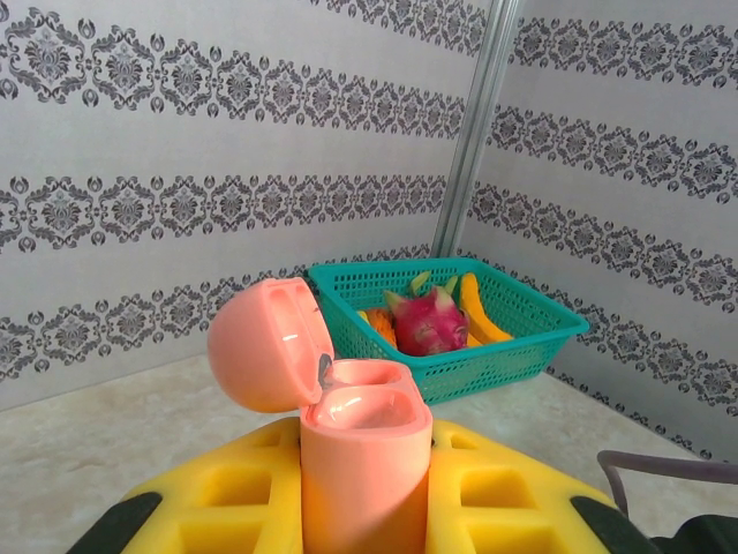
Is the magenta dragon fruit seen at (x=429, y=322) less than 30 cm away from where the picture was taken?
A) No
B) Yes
A) No
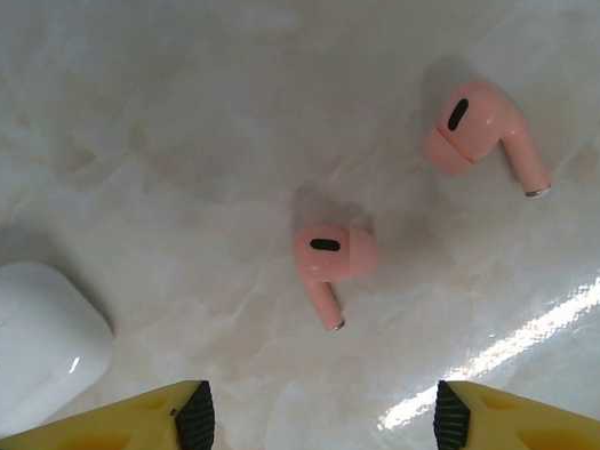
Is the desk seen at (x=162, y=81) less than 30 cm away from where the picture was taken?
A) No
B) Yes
B) Yes
